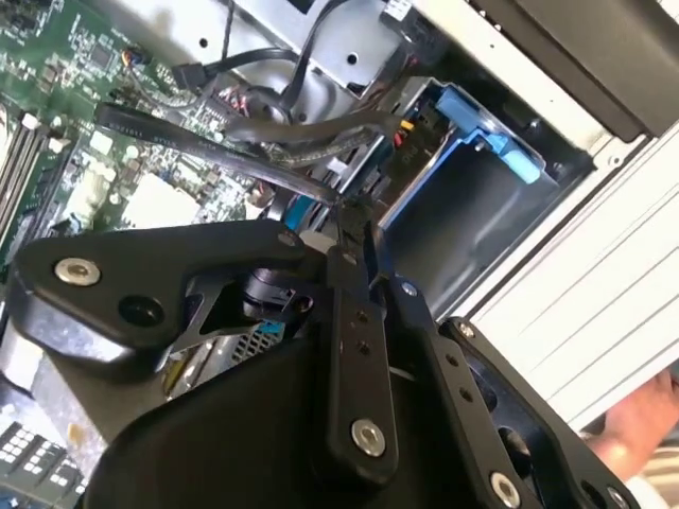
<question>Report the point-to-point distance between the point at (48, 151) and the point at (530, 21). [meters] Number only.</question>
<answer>0.300</answer>
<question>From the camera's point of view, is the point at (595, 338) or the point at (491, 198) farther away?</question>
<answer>point at (595, 338)</answer>
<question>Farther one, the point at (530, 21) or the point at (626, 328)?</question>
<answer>point at (626, 328)</answer>
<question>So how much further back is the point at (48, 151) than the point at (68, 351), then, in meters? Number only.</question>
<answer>0.219</answer>
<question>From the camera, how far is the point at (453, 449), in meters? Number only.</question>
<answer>0.070</answer>
